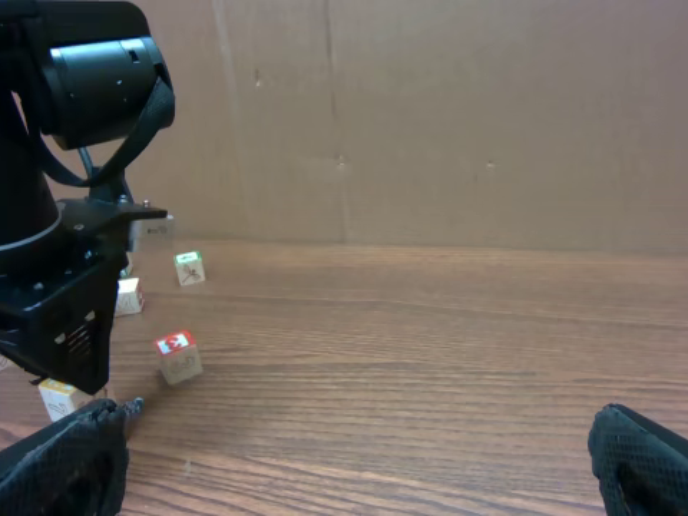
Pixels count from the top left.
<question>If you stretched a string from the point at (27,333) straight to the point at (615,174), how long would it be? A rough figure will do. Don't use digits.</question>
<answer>Five hundred seventy-two millimetres</answer>
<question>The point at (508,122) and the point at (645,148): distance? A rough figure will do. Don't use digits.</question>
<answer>One hundred fifty-six millimetres</answer>
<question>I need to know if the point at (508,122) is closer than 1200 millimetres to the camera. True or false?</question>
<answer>True</answer>
